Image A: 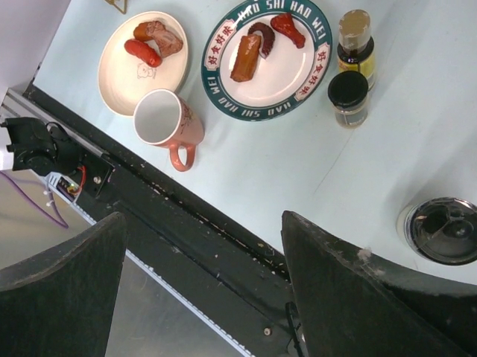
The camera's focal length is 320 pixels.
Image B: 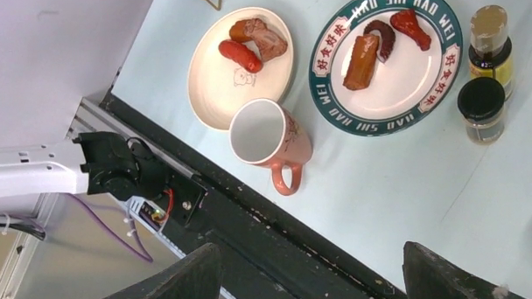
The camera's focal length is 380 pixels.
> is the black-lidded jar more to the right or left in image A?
Right.
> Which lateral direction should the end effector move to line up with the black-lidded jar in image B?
Right.
